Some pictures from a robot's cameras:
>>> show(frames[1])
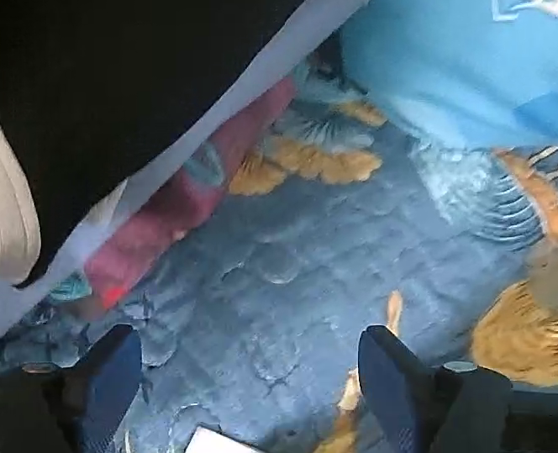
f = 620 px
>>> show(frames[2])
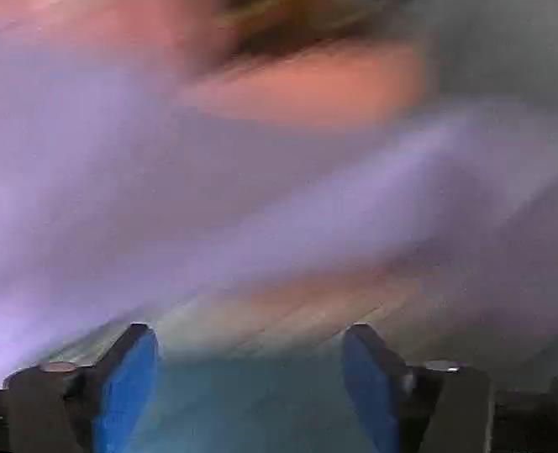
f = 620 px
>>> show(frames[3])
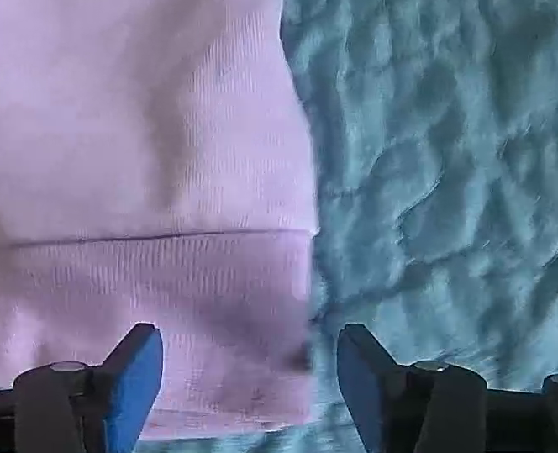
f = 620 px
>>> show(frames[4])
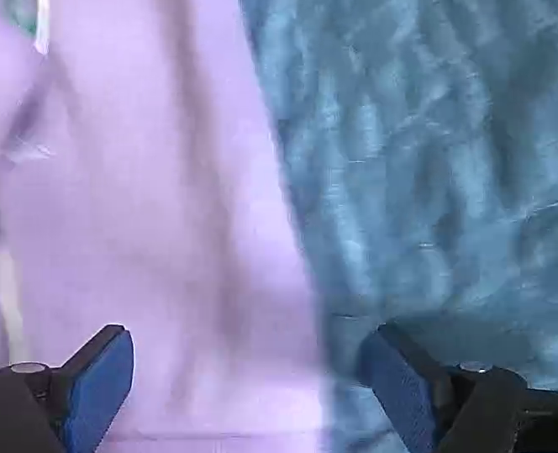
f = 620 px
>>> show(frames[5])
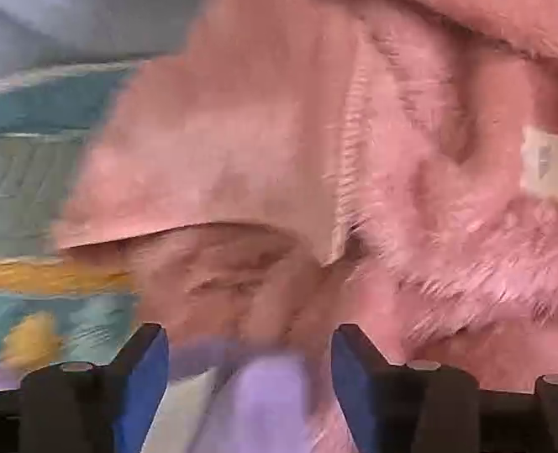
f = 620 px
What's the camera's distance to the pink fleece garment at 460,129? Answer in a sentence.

The depth is 22.4cm.

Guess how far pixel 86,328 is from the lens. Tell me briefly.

Maybe 30.5cm.

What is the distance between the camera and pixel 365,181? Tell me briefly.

22.3cm, roughly.

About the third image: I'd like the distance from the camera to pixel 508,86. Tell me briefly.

Approximately 18.8cm.

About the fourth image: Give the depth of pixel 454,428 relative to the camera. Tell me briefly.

Somewhere near 8.2cm.

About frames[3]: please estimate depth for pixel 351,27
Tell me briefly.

Looks like 21.6cm.

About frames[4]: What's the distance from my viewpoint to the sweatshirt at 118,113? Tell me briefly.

26.5cm from the camera.

